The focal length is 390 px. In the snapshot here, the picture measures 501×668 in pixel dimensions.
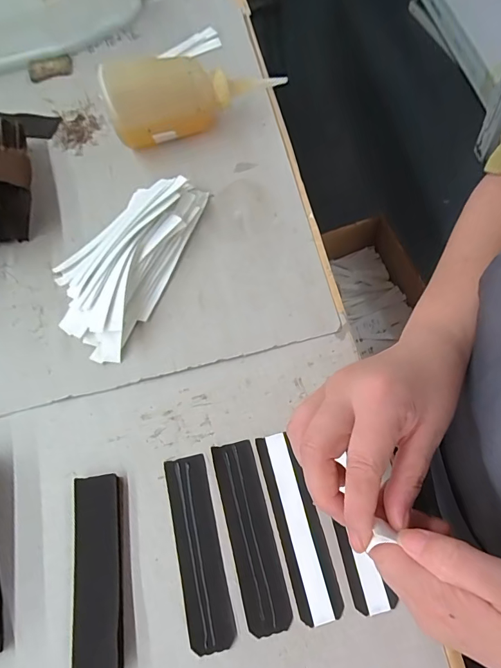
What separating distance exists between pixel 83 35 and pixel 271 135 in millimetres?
278

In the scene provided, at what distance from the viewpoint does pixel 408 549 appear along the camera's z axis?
0.167m

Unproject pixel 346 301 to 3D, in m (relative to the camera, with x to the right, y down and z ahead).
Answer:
(0.258, -0.069, 1.022)

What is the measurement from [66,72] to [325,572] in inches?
24.50

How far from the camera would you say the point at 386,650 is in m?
0.205

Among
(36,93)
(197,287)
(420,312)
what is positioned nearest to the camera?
(420,312)

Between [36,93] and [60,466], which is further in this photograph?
[36,93]

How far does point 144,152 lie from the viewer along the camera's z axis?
1.603ft

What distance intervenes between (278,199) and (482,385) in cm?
28.7

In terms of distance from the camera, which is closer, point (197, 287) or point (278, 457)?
point (278, 457)

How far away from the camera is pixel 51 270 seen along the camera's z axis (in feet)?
1.396

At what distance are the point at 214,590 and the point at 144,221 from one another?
12.65 inches

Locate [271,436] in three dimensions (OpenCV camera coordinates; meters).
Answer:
(0.018, 0.084, 0.300)

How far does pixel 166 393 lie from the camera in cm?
33.9

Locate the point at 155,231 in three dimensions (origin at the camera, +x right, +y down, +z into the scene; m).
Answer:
(-0.079, -0.081, 0.402)

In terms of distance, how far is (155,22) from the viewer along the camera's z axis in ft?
2.013

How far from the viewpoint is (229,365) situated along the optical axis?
0.340 metres

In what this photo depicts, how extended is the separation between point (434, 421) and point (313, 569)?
0.141m

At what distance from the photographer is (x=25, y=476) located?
0.323 metres

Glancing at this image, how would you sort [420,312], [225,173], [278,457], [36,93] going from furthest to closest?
[36,93] → [225,173] → [278,457] → [420,312]

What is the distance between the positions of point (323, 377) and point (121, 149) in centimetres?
33.6

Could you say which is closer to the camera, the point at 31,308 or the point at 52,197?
the point at 31,308

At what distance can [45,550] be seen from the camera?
0.288 m
